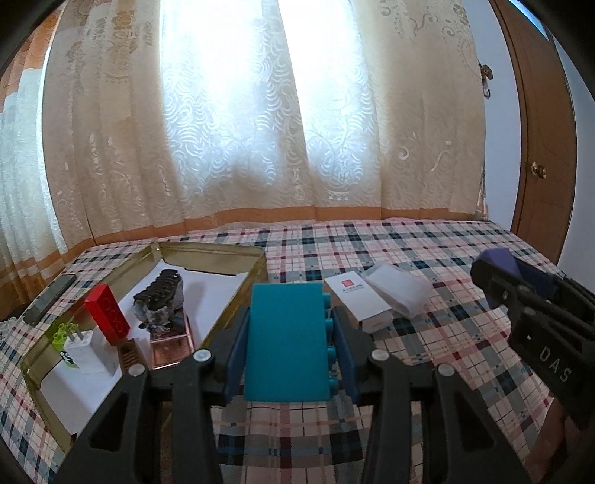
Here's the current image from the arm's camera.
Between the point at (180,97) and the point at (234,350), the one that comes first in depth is the point at (234,350).
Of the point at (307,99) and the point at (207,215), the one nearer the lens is the point at (307,99).
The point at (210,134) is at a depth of fifteen inches.
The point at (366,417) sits five inches from the camera.
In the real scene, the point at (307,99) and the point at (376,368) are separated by seventeen inches, point to point.
